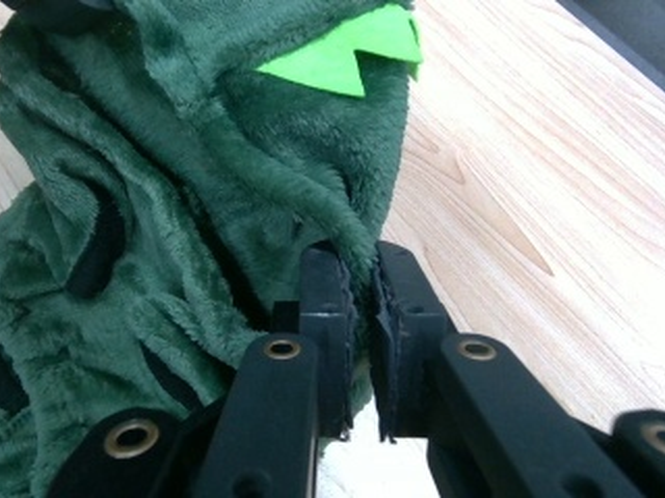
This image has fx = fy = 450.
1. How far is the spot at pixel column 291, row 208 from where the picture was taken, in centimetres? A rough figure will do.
10 centimetres
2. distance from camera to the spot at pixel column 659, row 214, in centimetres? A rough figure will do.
29 centimetres
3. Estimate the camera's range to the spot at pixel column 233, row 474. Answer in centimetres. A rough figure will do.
5 centimetres
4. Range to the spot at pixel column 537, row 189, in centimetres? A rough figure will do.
28 centimetres
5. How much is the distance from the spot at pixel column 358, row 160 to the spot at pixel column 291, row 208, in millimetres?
19 millimetres
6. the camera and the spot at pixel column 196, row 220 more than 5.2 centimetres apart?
yes
